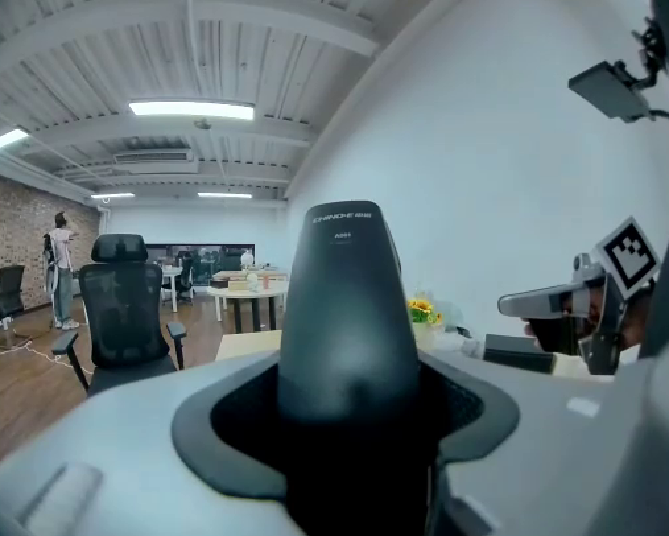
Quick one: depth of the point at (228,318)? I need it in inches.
118.4in
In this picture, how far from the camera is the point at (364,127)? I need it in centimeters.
154.3cm
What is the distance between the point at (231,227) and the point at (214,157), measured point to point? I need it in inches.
66.3in
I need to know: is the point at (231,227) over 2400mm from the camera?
yes
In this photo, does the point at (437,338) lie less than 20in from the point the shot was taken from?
no
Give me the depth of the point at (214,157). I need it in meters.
3.293m
